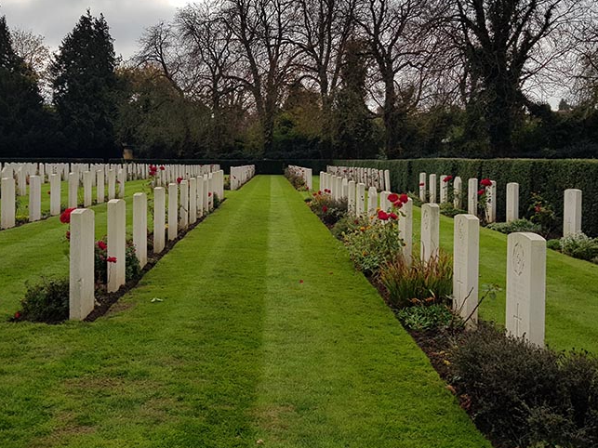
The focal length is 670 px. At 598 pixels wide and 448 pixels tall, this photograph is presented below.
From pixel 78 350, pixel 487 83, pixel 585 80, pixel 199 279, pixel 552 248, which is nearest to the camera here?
pixel 78 350

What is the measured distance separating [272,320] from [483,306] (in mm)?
2417

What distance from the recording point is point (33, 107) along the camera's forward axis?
56191mm

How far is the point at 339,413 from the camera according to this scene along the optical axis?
4.26m

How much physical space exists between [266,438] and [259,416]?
32 cm

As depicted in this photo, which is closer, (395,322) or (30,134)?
(395,322)

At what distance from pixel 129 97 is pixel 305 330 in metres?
53.5

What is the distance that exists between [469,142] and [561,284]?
28684mm

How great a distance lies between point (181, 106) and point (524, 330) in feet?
139

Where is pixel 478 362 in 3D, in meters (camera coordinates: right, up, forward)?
(1.18, -0.91, 4.46)

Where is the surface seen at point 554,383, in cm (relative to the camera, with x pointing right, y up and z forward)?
(151, -94, 403)

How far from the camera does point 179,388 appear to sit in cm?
456

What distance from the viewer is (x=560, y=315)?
23.3 feet

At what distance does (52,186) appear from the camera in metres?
16.1

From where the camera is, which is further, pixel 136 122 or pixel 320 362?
pixel 136 122

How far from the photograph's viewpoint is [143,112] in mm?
51571

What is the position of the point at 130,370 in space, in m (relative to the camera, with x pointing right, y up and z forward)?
(-1.25, -1.09, 4.90)

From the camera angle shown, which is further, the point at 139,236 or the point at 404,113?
the point at 404,113

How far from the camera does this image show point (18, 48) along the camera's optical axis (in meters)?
60.7

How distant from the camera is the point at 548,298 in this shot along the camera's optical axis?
789cm

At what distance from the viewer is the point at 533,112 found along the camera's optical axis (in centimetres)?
3670

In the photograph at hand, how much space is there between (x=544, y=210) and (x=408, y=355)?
32.9 feet

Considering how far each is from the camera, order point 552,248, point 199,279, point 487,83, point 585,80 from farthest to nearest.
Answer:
point 487,83
point 585,80
point 552,248
point 199,279
